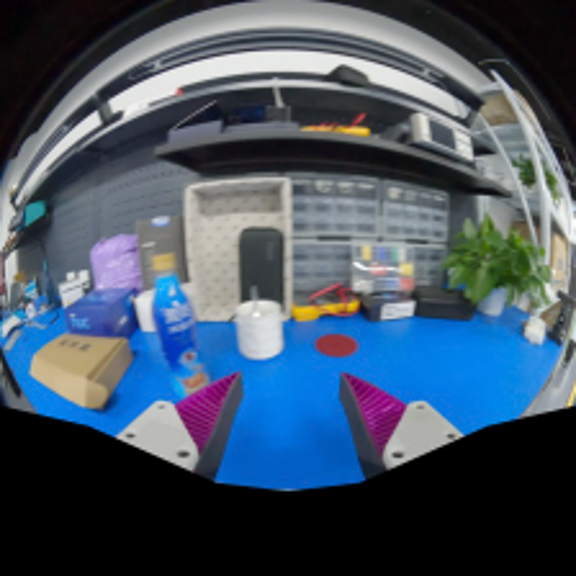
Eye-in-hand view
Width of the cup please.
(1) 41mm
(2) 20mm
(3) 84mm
(3) 84mm

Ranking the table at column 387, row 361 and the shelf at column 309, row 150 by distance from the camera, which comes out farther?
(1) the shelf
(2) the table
(1) the shelf

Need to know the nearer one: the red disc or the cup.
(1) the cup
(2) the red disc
(1) the cup

